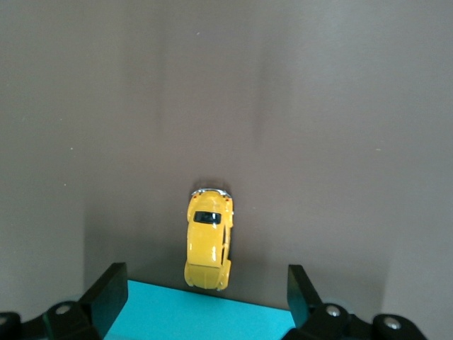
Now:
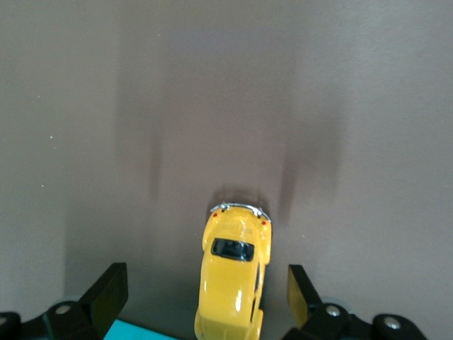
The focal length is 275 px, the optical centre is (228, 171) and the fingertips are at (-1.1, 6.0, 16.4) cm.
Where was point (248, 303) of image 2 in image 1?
[219, 251]
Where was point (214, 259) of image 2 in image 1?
[195, 225]
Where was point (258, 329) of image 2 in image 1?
[227, 274]
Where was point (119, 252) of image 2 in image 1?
[126, 230]
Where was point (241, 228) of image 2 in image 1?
[212, 204]
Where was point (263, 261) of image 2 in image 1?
[228, 225]
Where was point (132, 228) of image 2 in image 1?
[135, 211]
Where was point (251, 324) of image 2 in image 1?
[222, 266]
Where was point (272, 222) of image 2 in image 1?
[233, 200]
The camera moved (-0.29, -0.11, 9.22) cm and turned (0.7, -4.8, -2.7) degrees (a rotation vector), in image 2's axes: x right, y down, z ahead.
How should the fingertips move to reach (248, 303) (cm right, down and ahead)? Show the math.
Match in image 1: (219, 251)
Lens distortion: small
With the camera's turn undone = (219, 251) rotated by (-0.7, 4.8, 2.7) degrees = (238, 255)
Disparity in y = 255 - 303 = -48 px
Pixels from centre = 255 - 171 = 84 px
Depth = (focal length * move down - pixels from centre * move ahead) / disparity = (275 * (-0.11) - 84 * 9.22) / (-48) = (-30.25 - 774.48) / (-48) = -804.73 / (-48) = 16.8 cm
Right of the camera: about 1.3 cm
Down from the camera: about 8.2 cm
Offset = (right, down, depth) - fingertips = (1.3, 8.2, 16.8) - (-1.1, 6.0, 16.4) = (2.4, 2.2, 0.4) cm
Would closing now pinch that exact spot? no
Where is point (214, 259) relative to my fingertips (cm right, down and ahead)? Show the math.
Match in image 1: (195, 225)
Lens distortion: small
With the camera's turn undone = (195, 225) rotated by (-0.7, 4.8, 2.7) degrees = (216, 227)
Disparity in y = 227 - 259 = -32 px
Pixels from centre = 227 - 171 = 56 px
Depth = (focal length * move down - pixels from centre * move ahead) / disparity = (275 * (-0.11) - 56 * 9.22) / (-32) = (-30.25 - 516.32) / (-32) = -546.57 / (-32) = 17.1 cm
Right of the camera = (x - centre x) * depth / focal length = (214 - 228) * 17.1 / 275 = -0.9 cm
Down from the camera = (y - centre y) * depth / focal length = (259 - 171) * 17.1 / 275 = 5.5 cm
Offset = (right, down, depth) - fingertips = (-0.9, 5.5, 17.1) - (-1.1, 6.0, 16.4) = (0.2, -0.5, 0.7) cm
Would closing now pinch that exact spot? maybe
